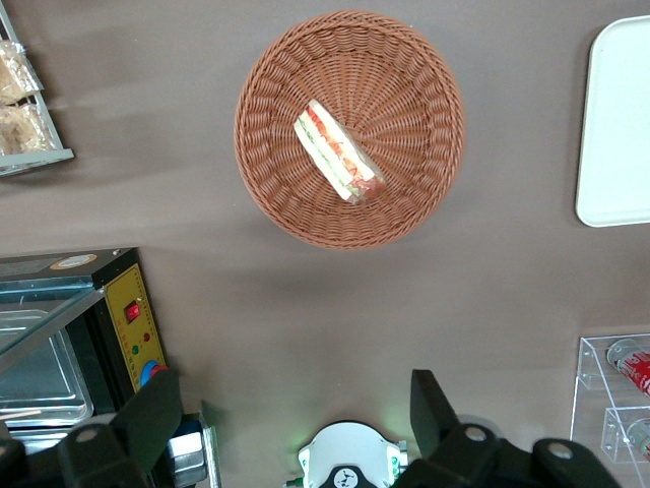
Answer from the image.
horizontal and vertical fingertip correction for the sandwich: Right: 1 inch; up: 4 inches
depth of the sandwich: 18 inches
